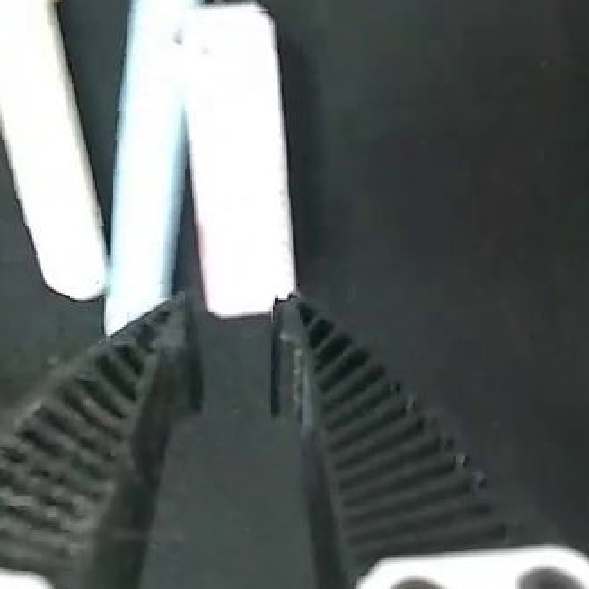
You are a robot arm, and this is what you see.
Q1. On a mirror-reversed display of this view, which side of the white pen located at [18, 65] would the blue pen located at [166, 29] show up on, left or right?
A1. Left

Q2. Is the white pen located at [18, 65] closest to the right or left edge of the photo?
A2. Left

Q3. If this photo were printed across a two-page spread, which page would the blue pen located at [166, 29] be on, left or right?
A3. Left

